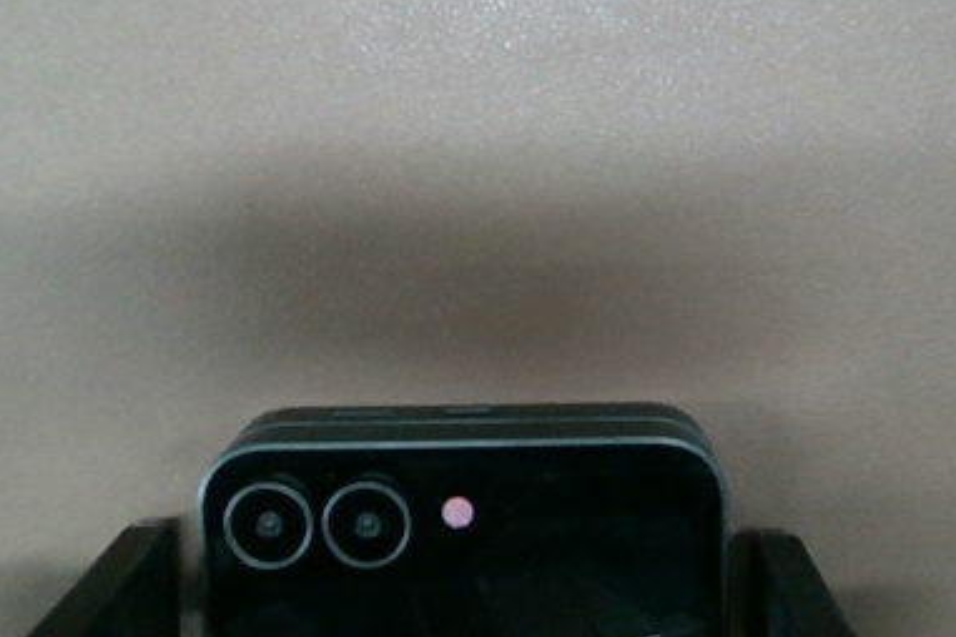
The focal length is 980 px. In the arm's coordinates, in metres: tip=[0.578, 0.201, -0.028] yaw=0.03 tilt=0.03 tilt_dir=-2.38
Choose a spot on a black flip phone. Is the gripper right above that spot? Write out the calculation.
Black flip phone: pixel (465, 630)
Spot straight below the gripper: (466, 554)
Error right in the picture ≈ 0.003 m
Error up in the picture ≈ 0.005 m, ignoring height (the point only appears below the landing spot because of the viewpoint)
Picture right, in the arm's axes = (cos(yaw), sin(yaw)) = (cos(0.03), sin(0.03)) = (1.000, 0.030)
Picture up, in the arm's axes = (-sin(yaw), cos(yaw)) = (-0.030, 1.000)
Move = error right × picture right + error up × picture up = 0.003 × (1.000, 0.030) + 0.005 × (-0.030, 1.000) = (0.003, 0.005) m
Goal = tip + move = (0.578, 0.201) + (0.003, 0.005) = (0.581, 0.206) m
Length of the move = √(0.003² + 0.005²) = 0.006 m
Lined up (within 0.02 m)? 0.006 < 0.02, so yes
